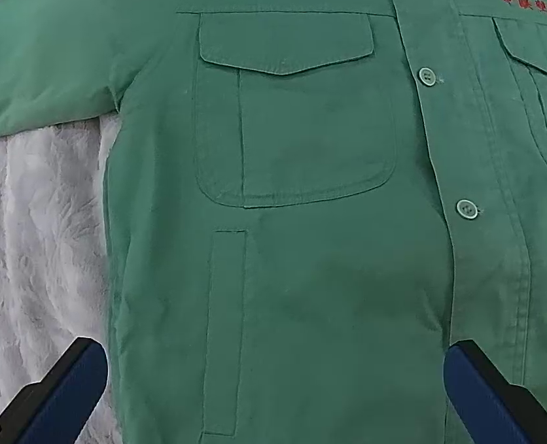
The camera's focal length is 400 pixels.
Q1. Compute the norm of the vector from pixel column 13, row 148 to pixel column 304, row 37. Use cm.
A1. 27.5 centimeters

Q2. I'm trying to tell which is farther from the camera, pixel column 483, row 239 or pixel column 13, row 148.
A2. pixel column 13, row 148

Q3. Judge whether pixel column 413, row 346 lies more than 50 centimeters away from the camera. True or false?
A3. false

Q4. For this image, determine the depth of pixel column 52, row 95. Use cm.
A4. 30.6 centimeters

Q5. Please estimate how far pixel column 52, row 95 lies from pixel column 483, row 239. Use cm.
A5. 37.0 centimeters

